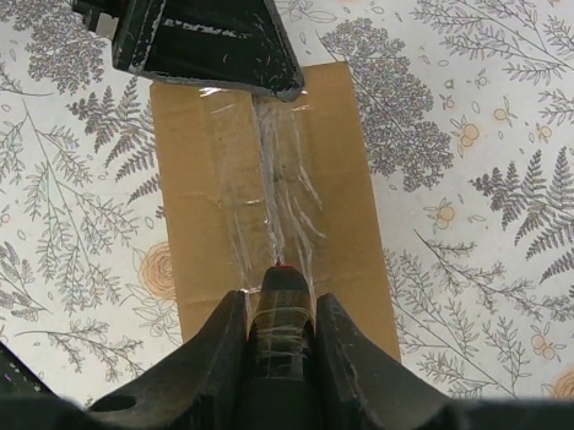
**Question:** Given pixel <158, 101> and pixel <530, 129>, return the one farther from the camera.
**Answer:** pixel <530, 129>

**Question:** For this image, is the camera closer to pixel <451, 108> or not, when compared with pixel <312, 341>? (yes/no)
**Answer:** no

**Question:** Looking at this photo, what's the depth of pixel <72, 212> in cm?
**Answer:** about 37 cm

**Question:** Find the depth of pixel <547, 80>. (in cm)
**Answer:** about 38 cm

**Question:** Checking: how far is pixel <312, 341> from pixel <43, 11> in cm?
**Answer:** about 36 cm

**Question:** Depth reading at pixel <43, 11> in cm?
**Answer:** about 38 cm

